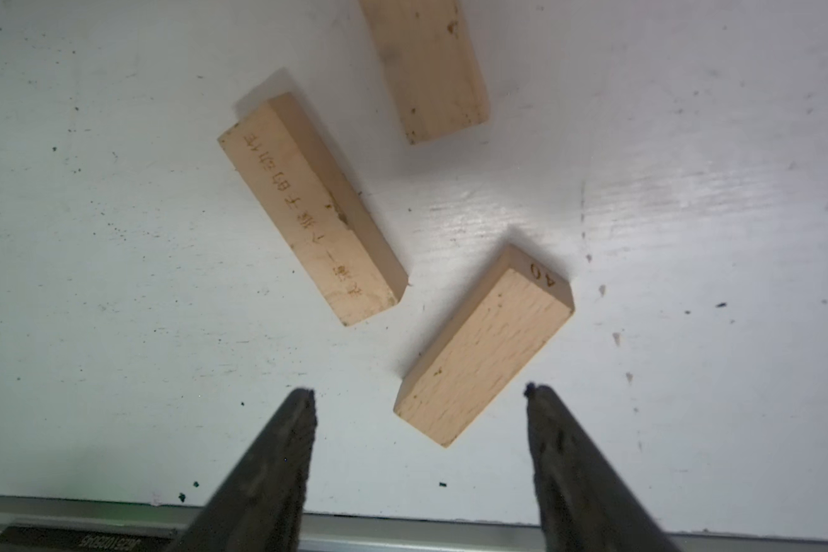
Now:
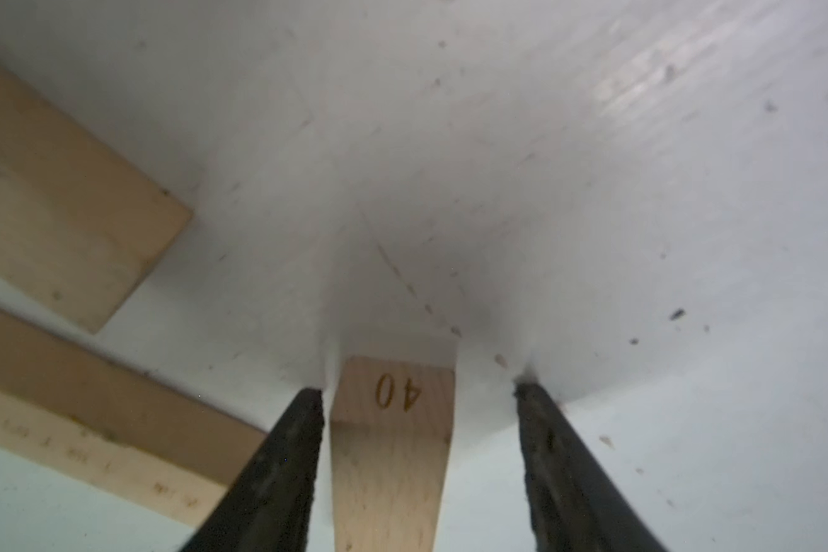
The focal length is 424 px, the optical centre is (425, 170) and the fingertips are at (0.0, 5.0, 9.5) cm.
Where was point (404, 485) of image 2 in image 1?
[518, 335]
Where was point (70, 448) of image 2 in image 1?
[306, 212]
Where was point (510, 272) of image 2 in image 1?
[646, 235]
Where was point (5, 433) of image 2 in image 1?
[267, 180]
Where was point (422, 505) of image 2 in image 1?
[518, 356]
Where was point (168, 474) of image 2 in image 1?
[360, 262]
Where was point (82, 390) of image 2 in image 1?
[332, 180]
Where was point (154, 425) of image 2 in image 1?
[362, 226]
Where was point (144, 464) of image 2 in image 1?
[349, 247]
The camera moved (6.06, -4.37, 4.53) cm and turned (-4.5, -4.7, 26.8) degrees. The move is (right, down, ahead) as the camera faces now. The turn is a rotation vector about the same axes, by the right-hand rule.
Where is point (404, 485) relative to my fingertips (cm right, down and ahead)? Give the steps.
In image 1: (518, 335)
Lens distortion: small
With the camera's turn undone = (518, 335) rotated by (4.5, 4.7, -26.8) degrees = (609, 236)
Disparity in y = 236 − 485 = -249 px
Pixels from centre = 236 − 170 = 66 px
Depth = (focal length × move down − pixels from centre × move ahead) / disparity = (424 × (-4.37) − 66 × 4.53) / (-249) = (-1852.88 − 298.98) / (-249) = -2151.86 / (-249) = 8.6 cm
Right of the camera ≈ -0.4 cm
Down from the camera ≈ 6.0 cm
From the fingertips = (right, down, depth) − fingertips = (-0.4, 6.0, 8.6) − (0.0, 5.0, 9.5) = (-0.4, 1.0, -0.9) cm
Would closing now pinch that exact spot? yes
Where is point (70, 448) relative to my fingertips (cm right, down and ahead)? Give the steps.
In image 1: (306, 212)
Lens distortion: small
With the camera's turn undone = (306, 212) rotated by (4.5, 4.7, -26.8) degrees = (366, 219)
Disparity in x = 366 − 70 = 296 px
Pixels from centre = 366 − 425 = -59 px
Depth = (focal length × move right − pixels from centre × move ahead) / disparity = (424 × 6.06 − (-59) × 4.53) / 296 = (2569.44 − (-267.27)) / 296 = 2836.71 / 296 = 9.6 cm
Right of the camera ≈ -8.1 cm
Down from the camera ≈ 5.9 cm
From the fingertips = (right, down, depth) − fingertips = (-8.1, 5.9, 9.6) − (0.0, 5.0, 9.5) = (-8.1, 0.9, 0.1) cm
Would closing now pinch that exact spot? no
